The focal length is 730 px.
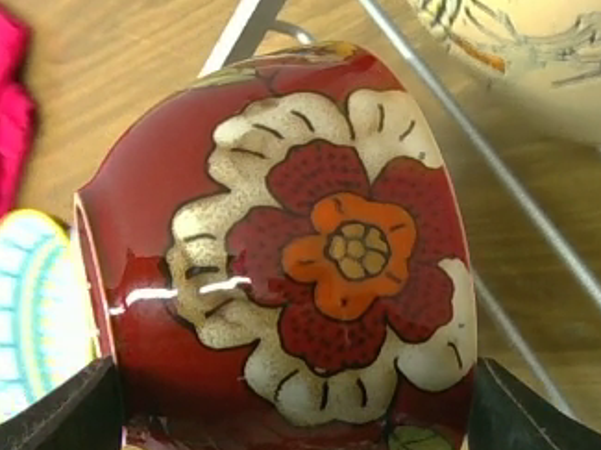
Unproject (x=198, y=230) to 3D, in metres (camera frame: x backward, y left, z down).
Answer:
(-0.132, 0.018, 0.001)

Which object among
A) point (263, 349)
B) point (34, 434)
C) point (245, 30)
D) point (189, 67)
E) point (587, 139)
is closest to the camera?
point (34, 434)

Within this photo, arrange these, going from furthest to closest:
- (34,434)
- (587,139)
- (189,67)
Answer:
1. (189,67)
2. (587,139)
3. (34,434)

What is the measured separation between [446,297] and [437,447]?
1.16 inches

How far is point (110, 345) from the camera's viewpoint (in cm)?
14.1

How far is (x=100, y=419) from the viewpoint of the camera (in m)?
0.129

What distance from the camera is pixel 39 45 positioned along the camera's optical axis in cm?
49.1

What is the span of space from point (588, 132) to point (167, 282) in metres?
0.094

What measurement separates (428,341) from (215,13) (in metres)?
0.253

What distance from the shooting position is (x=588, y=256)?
210 mm

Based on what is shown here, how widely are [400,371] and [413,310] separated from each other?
0.011m

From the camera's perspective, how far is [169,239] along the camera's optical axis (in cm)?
13.4

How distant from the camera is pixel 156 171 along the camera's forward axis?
14.3 centimetres

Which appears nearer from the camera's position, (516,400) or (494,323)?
(516,400)

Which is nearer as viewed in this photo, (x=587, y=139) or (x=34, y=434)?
(x=34, y=434)

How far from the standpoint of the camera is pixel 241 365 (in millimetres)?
128

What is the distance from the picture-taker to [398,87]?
0.152 metres

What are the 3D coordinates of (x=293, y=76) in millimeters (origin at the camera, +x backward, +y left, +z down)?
(-154, 1, -31)

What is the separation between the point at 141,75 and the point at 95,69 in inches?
2.05

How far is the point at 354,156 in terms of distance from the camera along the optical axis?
0.139 m

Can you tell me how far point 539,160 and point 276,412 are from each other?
0.437ft

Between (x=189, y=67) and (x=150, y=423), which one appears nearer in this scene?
(x=150, y=423)

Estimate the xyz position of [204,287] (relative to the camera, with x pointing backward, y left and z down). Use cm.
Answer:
(-13.0, 1.7, 1.1)
